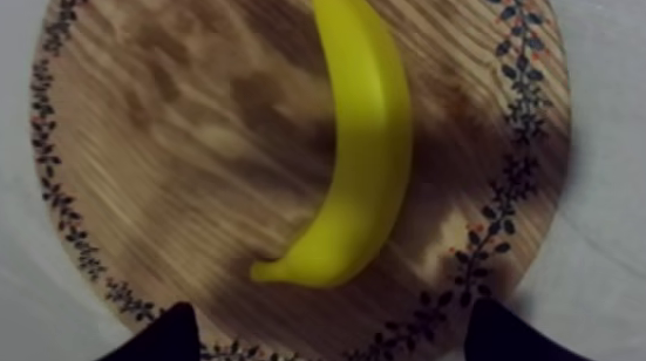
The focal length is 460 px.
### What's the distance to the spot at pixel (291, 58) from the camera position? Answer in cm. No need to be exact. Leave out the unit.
22

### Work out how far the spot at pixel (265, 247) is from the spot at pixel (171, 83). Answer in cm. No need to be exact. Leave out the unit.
10

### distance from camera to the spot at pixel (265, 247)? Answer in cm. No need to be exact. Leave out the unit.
25

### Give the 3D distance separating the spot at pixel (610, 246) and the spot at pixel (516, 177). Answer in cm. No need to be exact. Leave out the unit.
7

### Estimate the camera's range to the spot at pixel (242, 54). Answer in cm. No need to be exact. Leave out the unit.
22

